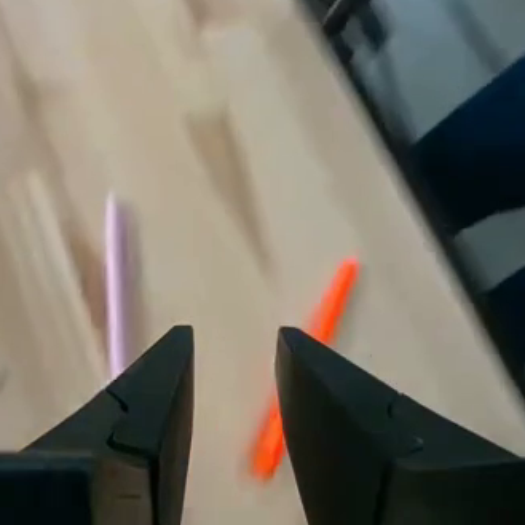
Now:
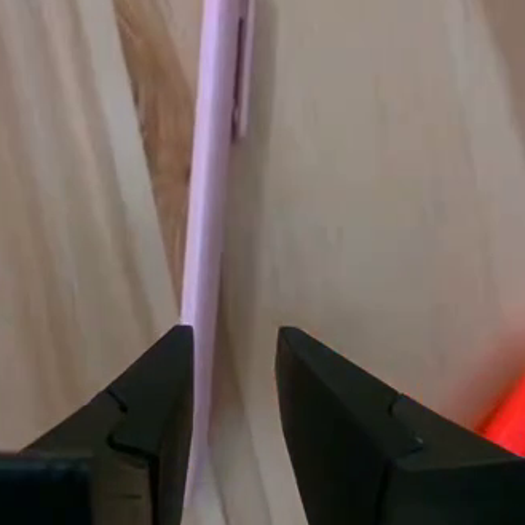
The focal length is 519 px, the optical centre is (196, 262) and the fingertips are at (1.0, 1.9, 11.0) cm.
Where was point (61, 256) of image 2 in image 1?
[43, 355]
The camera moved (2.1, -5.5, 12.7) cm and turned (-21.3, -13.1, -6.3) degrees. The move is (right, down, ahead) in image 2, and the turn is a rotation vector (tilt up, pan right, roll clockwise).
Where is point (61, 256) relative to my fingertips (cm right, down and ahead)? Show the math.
Same point in image 1: (43, 355)
Lens distortion: small
With the camera's turn undone = (43, 355) rotated by (21.3, 13.1, 6.3) degrees = (168, 149)
Parallax in x = 168 - 61 = 107 px
Pixels from centre = 168 - 196 = -28 px
Depth = (focal length * move right - pixels from centre * move ahead) / parallax = (519 * 2.1 - (-28) * 12.7) / 107 = (1089.9 - (-355.6)) / 107 = 1445.5 / 107 = 13.5 cm
Right of the camera = (x - centre x) * depth / focal length = (61 - 196) * 13.5 / 519 = -3.5 cm
Down from the camera = (y - centre y) * depth / focal length = (256 - 262) * 13.5 / 519 = -0.2 cm
Offset = (right, down, depth) - fingertips = (-3.5, -0.2, 13.5) - (1.0, 1.9, 11.0) = (-4.5, -2.1, 2.5) cm
Is that point where the fingertips would close? no
